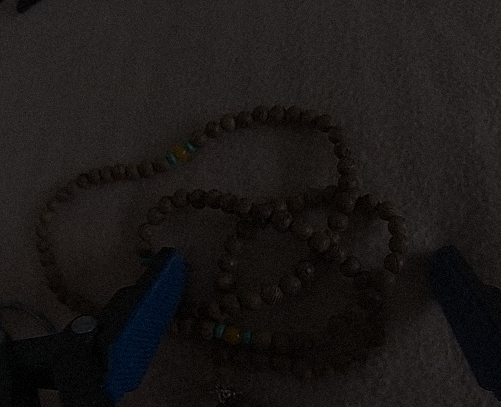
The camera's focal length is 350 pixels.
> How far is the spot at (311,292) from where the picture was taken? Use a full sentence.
Looking through the camera, the spot at (311,292) is about 10.8 cm away.
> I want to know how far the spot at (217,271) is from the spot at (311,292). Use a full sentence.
A string stretched from the spot at (217,271) to the spot at (311,292) would measure 3.2 cm.
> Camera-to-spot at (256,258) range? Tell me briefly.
The spot at (256,258) is at a depth of 11.6 cm.
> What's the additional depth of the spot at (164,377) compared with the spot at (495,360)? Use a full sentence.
Relative to the camera, the spot at (164,377) is deeper than the spot at (495,360) by 5.2 cm.
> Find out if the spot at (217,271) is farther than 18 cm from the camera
No.
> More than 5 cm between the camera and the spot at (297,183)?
Yes.
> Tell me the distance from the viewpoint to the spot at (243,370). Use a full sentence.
The camera sees the spot at (243,370) at a depth of 10.6 cm.
